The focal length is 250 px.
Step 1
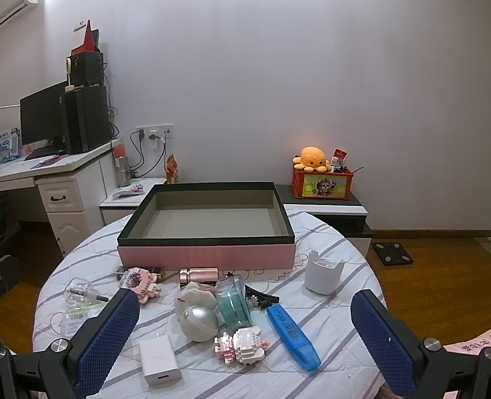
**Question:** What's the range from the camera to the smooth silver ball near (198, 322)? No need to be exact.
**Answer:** around 10 inches

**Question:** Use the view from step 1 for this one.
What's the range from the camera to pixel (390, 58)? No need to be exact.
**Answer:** around 49 inches

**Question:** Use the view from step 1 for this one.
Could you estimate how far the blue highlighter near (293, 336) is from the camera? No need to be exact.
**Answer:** around 10 inches

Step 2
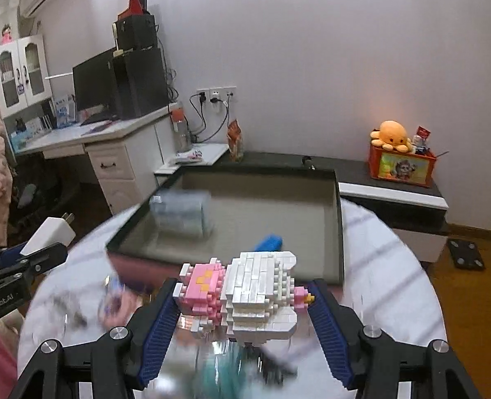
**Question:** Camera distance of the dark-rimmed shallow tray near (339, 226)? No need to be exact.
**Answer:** around 12 inches

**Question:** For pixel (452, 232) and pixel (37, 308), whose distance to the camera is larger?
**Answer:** pixel (452, 232)

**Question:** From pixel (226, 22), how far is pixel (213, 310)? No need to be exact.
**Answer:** around 57 inches

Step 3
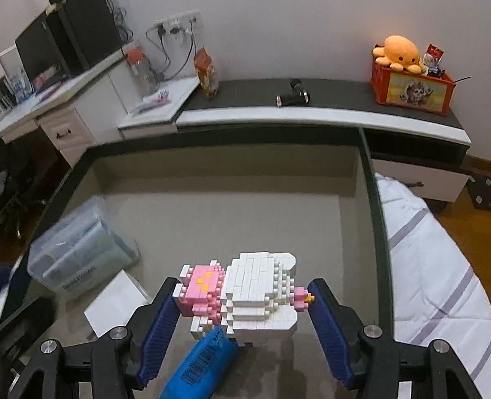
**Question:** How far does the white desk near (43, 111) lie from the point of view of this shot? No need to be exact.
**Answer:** around 31 inches

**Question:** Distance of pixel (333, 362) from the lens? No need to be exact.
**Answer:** around 3 inches

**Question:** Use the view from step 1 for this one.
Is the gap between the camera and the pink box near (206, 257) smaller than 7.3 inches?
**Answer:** no

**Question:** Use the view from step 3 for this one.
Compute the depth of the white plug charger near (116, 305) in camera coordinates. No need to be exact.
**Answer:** around 6 inches

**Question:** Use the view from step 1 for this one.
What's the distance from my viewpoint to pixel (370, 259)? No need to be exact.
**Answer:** around 59 inches

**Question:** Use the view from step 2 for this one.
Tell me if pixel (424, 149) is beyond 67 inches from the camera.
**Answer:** no

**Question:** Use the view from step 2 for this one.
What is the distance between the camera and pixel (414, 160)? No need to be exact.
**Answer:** around 39 inches

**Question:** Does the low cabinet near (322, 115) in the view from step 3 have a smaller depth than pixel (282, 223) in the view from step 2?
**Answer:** no

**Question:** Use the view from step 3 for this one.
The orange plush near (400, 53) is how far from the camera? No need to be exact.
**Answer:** around 26 inches

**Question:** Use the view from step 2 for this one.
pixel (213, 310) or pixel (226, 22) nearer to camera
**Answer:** pixel (213, 310)

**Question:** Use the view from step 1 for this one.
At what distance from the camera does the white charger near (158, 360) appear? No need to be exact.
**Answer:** around 8 inches

